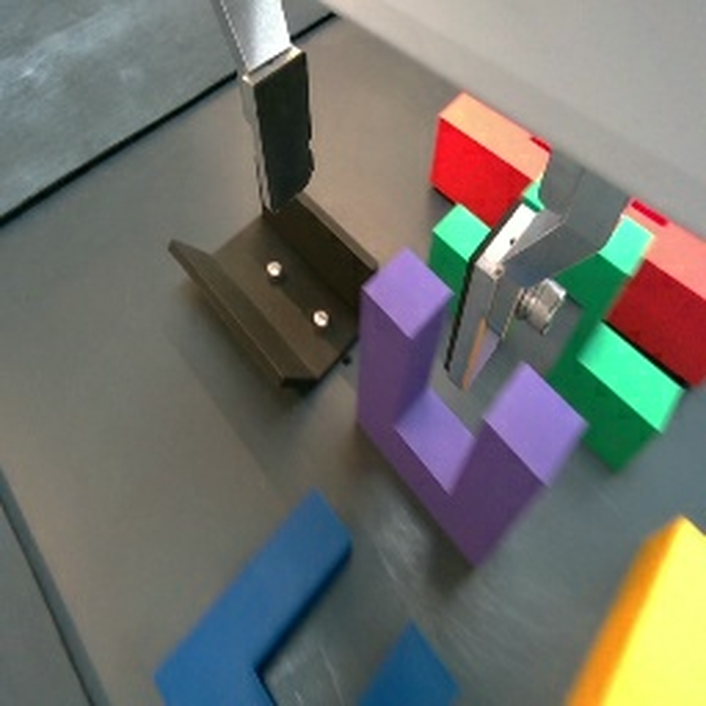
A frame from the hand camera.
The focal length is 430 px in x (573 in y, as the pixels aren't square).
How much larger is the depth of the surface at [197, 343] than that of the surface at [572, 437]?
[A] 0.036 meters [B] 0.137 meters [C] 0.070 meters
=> [B]
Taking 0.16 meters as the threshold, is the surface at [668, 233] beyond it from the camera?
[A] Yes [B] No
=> [A]
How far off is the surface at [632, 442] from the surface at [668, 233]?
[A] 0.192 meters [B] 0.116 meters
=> [B]
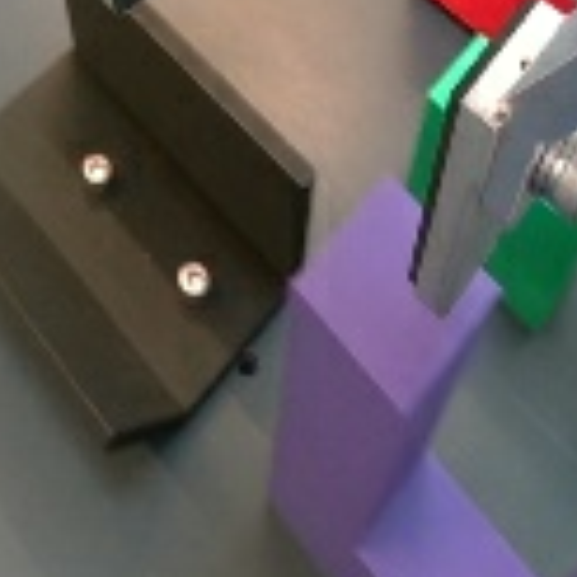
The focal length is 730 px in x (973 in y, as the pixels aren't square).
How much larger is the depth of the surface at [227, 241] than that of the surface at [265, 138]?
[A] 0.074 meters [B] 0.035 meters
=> [B]
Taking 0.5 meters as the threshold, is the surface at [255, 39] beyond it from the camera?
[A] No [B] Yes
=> [A]
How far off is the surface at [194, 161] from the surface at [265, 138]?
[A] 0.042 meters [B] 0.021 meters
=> [A]
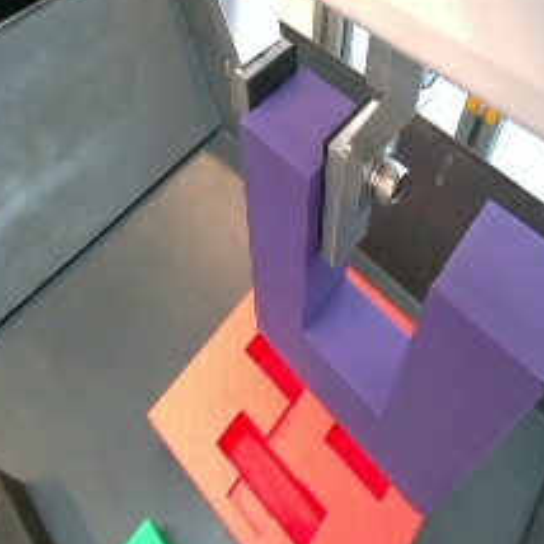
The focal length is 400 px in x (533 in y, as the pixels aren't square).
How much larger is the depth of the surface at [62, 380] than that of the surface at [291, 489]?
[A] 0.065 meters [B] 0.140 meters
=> [A]
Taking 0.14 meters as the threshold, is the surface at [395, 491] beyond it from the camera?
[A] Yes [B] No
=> [A]
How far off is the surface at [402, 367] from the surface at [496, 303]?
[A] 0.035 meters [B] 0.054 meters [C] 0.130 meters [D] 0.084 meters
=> [A]
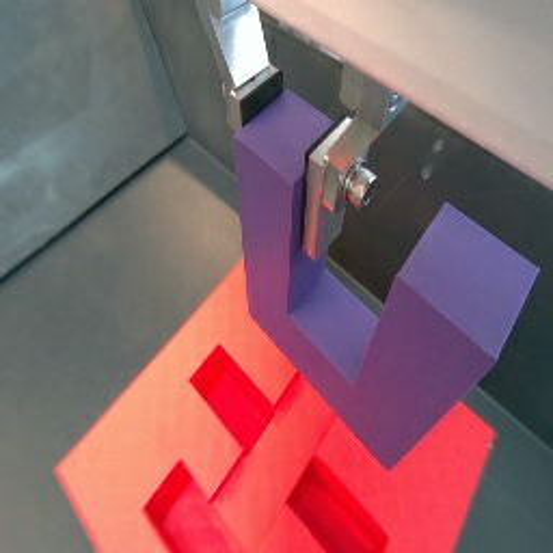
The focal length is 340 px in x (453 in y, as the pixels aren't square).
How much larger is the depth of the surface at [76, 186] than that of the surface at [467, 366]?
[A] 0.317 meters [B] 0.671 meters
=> [A]
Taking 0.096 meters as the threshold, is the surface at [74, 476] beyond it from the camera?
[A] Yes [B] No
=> [A]
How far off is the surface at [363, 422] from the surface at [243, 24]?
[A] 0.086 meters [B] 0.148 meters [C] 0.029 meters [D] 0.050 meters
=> [B]
